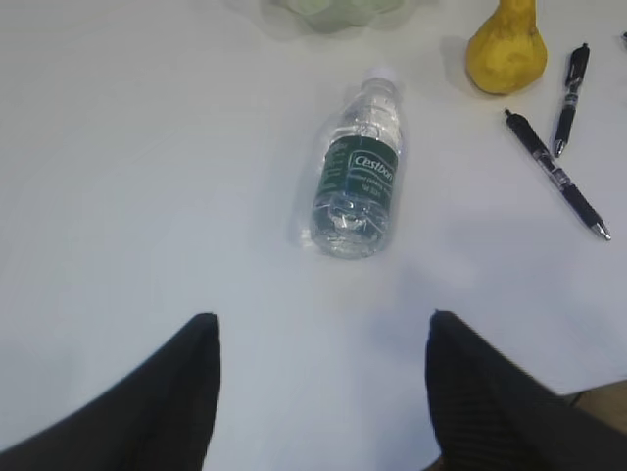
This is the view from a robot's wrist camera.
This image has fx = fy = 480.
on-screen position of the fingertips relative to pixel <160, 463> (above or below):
above
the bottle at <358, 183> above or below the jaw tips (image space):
above
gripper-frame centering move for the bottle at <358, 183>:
right 30 mm, down 32 mm
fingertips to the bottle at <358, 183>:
253 mm
